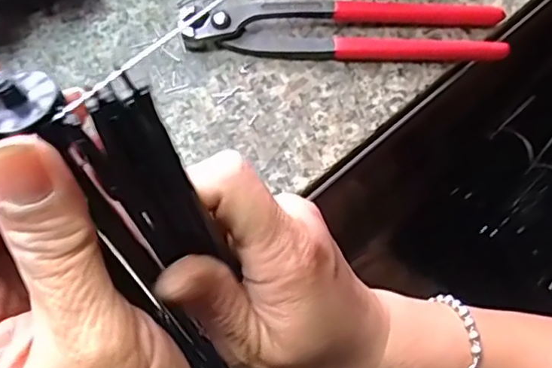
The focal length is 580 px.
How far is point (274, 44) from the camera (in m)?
0.35
